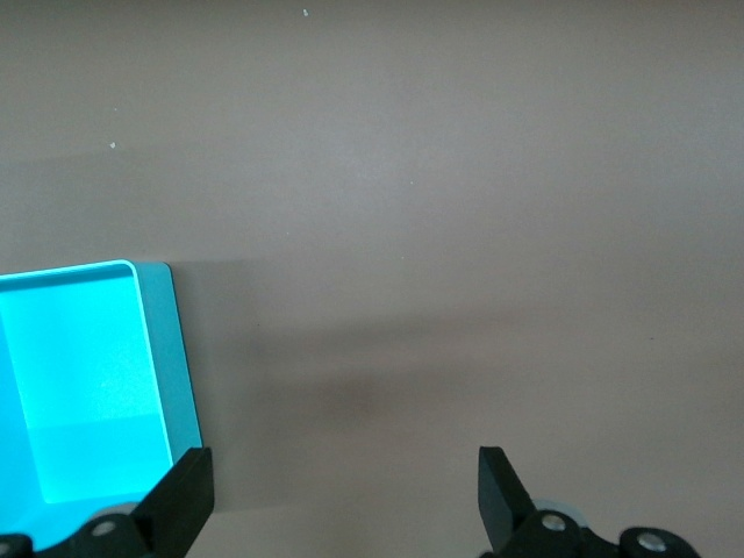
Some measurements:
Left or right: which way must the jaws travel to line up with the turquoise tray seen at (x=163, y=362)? Left
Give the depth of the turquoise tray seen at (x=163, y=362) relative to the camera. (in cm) Approximately 49.9 cm
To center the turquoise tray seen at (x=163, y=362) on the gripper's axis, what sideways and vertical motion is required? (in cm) Left: 22.6 cm, down: 5.4 cm
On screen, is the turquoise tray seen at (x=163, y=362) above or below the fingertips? Above
